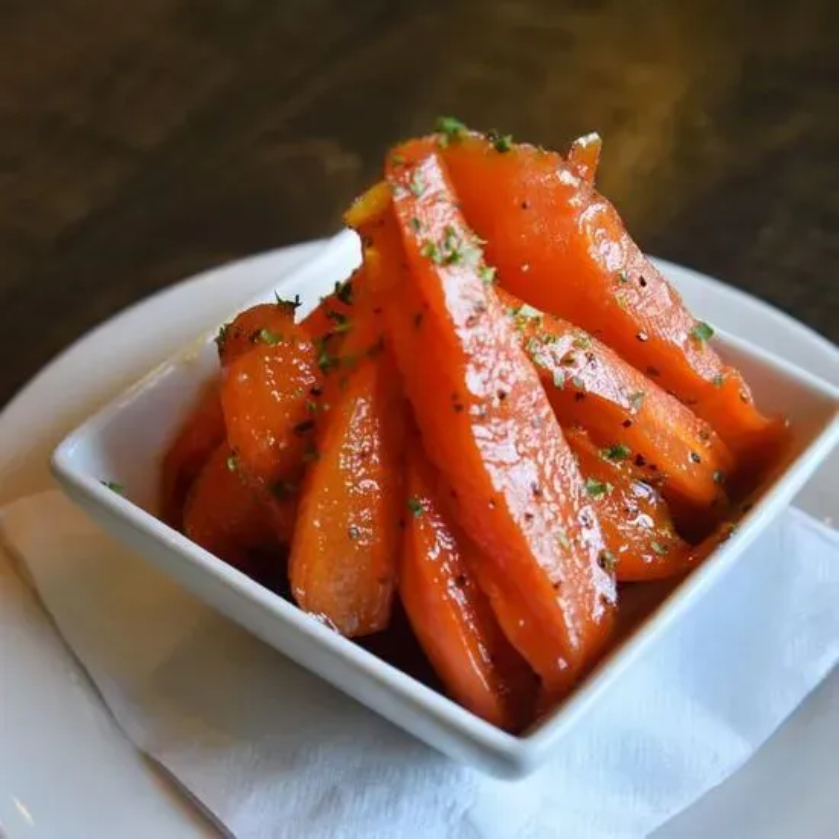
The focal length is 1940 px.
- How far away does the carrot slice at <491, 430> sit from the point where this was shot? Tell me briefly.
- Roughly 297mm.
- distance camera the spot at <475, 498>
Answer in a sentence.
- I'd say 297mm.
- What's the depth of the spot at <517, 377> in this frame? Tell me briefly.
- Estimated at 302mm.
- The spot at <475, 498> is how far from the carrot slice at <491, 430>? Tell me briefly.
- Straight line: 11mm.
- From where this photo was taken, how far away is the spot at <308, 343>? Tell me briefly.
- Roughly 320mm.
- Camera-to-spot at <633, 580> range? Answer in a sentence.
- The spot at <633, 580> sits about 318mm away.
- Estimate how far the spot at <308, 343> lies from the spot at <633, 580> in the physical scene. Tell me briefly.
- Around 66mm, point to point.
